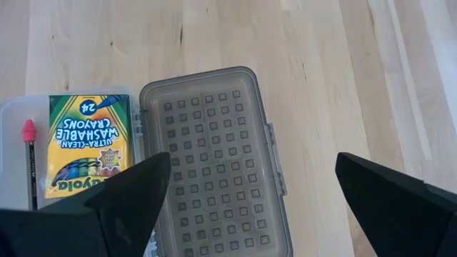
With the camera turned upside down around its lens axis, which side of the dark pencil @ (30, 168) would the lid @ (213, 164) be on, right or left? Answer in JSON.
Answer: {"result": "left"}
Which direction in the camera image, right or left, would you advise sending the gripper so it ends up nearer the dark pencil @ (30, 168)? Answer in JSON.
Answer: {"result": "left"}
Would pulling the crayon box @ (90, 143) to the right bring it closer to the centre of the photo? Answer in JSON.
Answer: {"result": "yes"}
